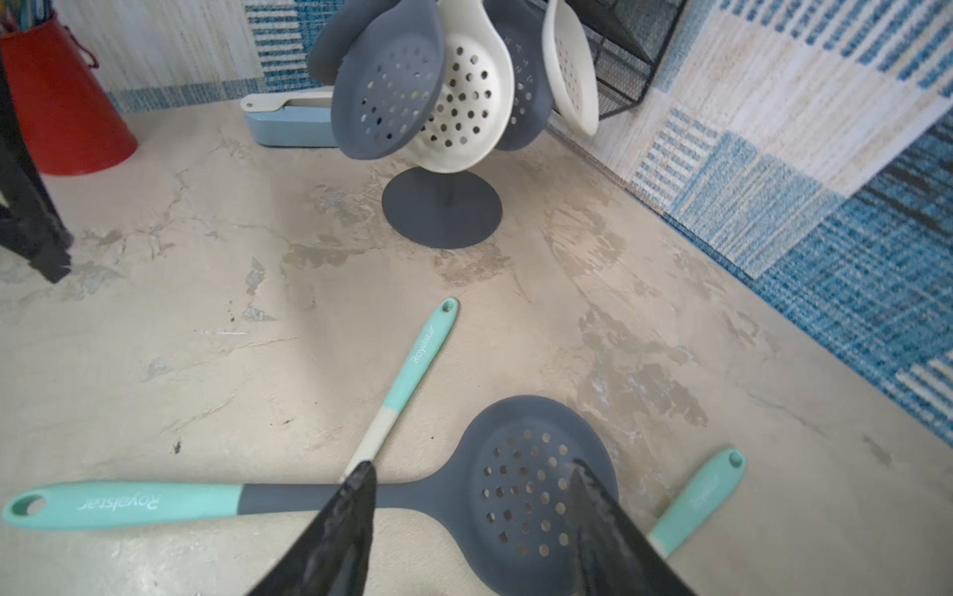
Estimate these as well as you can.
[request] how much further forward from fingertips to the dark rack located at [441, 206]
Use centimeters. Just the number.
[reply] 32.8
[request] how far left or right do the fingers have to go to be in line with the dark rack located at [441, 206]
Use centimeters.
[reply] 3.8 to the left
